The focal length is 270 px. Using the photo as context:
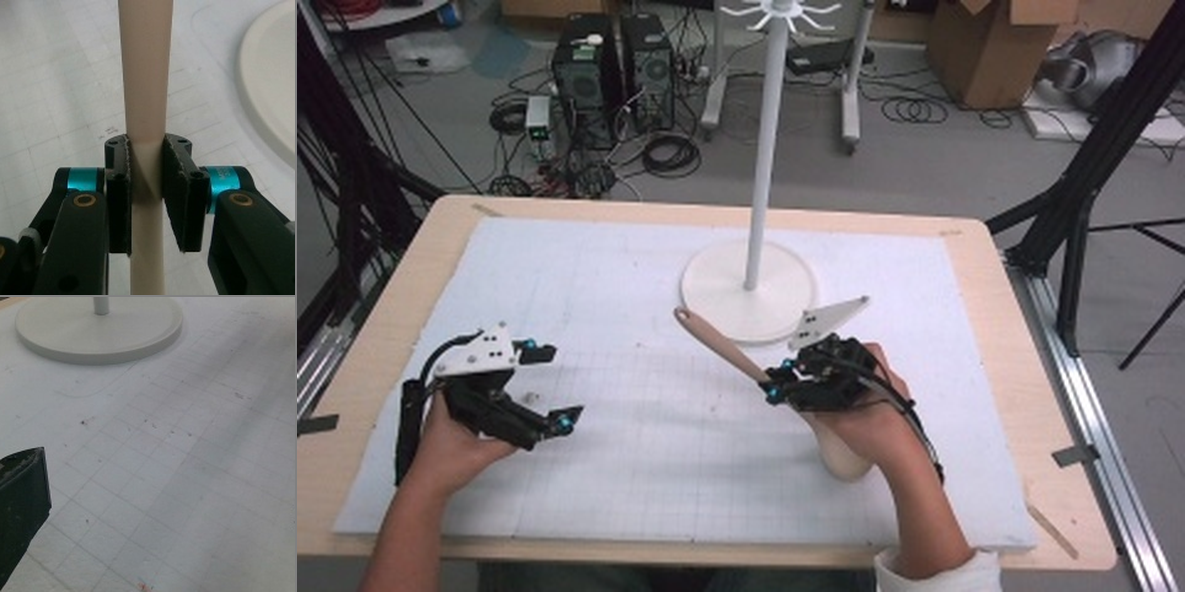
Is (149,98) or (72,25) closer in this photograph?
(149,98)

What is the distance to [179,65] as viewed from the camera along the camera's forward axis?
23.1 centimetres

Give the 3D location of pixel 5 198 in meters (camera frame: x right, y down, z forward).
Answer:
(-0.096, 0.035, 0.171)

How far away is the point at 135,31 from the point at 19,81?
177 mm

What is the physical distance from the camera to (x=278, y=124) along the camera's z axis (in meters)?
0.196

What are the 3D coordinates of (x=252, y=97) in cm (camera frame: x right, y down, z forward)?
(7.6, -3.7, 20.6)

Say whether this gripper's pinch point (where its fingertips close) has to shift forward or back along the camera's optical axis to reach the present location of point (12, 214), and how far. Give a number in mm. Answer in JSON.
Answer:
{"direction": "forward", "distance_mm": 54}

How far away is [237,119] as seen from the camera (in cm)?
20.9

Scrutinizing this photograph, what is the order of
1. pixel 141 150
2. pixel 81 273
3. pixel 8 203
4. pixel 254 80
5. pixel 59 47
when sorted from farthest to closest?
pixel 59 47, pixel 254 80, pixel 8 203, pixel 141 150, pixel 81 273

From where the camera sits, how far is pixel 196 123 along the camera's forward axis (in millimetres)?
206

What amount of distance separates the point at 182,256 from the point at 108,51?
0.577ft

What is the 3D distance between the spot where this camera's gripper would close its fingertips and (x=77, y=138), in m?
0.096

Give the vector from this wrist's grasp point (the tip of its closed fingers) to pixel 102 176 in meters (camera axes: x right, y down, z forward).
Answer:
(-0.010, 0.002, -0.033)

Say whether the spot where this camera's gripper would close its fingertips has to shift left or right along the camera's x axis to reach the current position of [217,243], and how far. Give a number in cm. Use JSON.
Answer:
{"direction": "right", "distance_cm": 2.2}

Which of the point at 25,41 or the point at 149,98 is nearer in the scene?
the point at 149,98

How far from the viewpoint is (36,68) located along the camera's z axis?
0.222m

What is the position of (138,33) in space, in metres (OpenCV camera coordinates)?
(-0.003, -0.032, 0.075)

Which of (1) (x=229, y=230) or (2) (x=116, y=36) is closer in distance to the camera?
(1) (x=229, y=230)

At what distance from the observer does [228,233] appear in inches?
2.57

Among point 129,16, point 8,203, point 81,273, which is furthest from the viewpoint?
point 8,203

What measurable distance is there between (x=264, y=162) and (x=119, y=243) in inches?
5.78

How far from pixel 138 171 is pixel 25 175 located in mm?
115

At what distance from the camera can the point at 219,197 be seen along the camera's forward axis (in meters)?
0.071

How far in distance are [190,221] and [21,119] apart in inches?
6.61

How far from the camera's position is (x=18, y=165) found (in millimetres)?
182

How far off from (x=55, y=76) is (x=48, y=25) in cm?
6.6

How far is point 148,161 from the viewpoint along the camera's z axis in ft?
0.322
